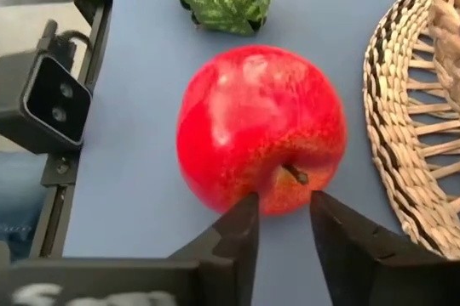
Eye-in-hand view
Which half, bottom or top, does the basket near (446, 59) occupy after the frame is given a three-quarter turn clockwise?
Answer: Top
Would a gripper starting at the right edge of the image have more or less risk of hitting the basket near (446, 59) than one at the left edge?
Answer: More
